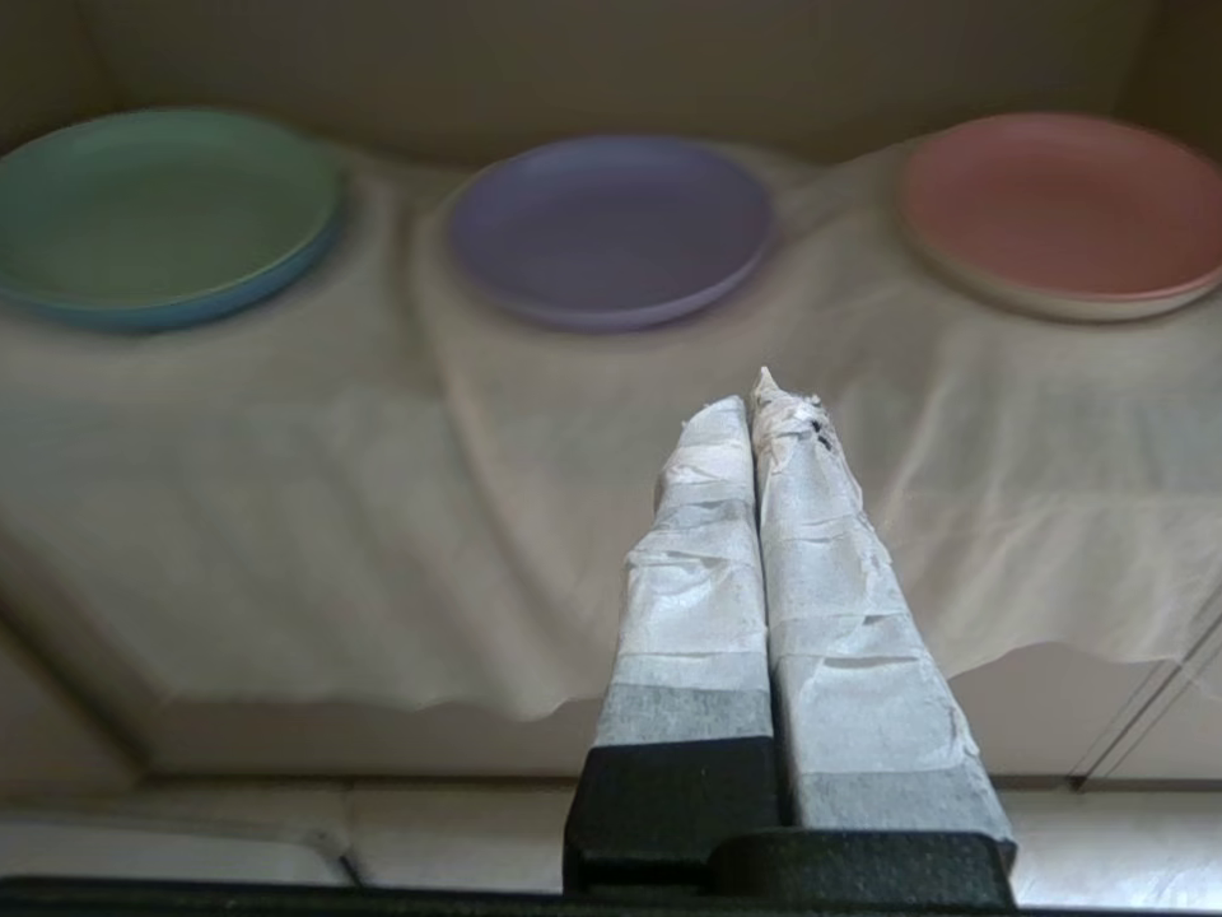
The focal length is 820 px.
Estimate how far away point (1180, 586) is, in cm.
51.3
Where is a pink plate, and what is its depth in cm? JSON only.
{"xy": [1076, 212], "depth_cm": 52.6}
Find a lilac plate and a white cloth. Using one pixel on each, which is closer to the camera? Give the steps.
Lilac plate: at (615, 227), depth ≈ 52.5 cm
White cloth: at (477, 510), depth ≈ 45.3 cm
Compare the depths: 45.3 < 52.5
Closer: white cloth
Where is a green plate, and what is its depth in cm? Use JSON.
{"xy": [149, 204], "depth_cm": 50.7}
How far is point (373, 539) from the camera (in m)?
0.47
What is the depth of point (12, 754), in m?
0.66
